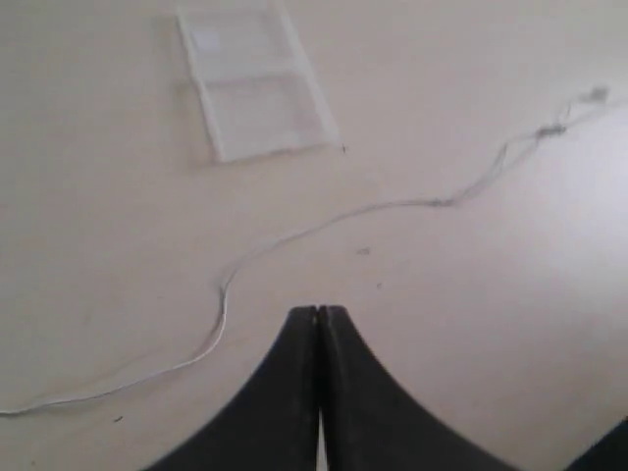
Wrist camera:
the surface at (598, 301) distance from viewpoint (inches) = 16.8
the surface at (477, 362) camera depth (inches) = 15.0
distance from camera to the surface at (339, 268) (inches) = 15.5
